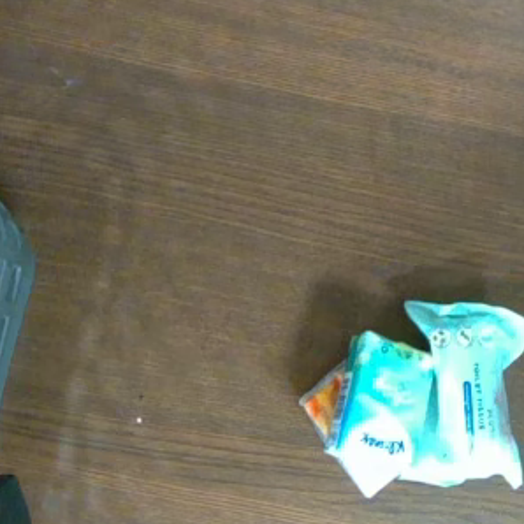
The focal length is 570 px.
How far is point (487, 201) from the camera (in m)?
0.401
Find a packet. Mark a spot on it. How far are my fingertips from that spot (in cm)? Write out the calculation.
Where the fingertips would meet: at (308, 503), depth ≈ 9.5 cm
Packet: at (479, 334), depth ≈ 35.1 cm
Ahead = object depth − fingertip depth = 35.1 − 9.5 = 25.6 cm
Right of the fingertips ≈ 10.3 cm
Down from the fingertips ≈ -1.3 cm
Straight-line distance = √(ahead² + right² + down²) = √(25.6² + 10.3² + (-1.3)²) = 27.6 cm
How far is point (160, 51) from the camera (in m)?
0.405
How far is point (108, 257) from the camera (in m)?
0.392
